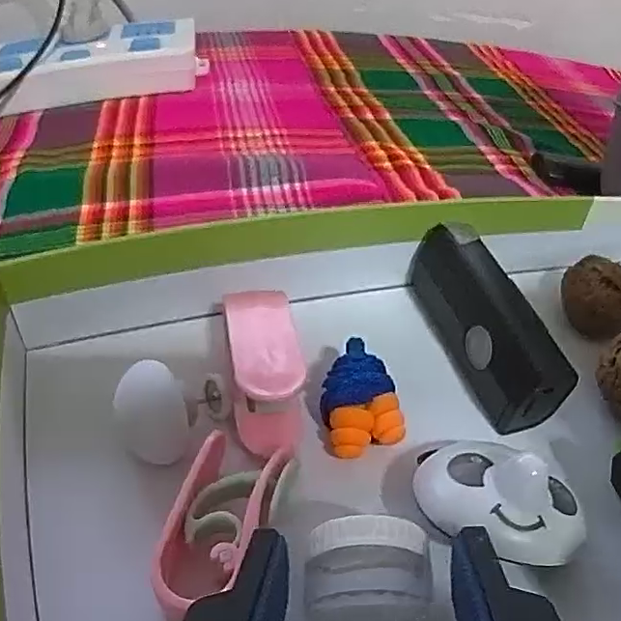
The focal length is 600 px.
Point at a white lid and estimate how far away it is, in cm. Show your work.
Position in the image: (368, 533)
Opposite edges: (308, 539), (425, 533)
Size in pixels = sqrt((425 - 308)^2 + (539 - 533)^2) = 117 px
Real size ≈ 2.3 cm
Distance from the camera = focal length * real size / size in pixels = 600 * 2.3 / 117 = 11.8 cm
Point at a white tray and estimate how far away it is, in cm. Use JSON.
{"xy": [19, 510], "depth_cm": 12.6}
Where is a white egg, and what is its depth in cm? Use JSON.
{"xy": [151, 410], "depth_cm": 13.4}
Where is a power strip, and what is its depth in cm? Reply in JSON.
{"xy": [111, 66], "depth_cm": 26.8}
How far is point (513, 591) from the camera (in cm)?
9.8
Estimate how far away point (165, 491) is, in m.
0.14
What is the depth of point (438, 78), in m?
0.35
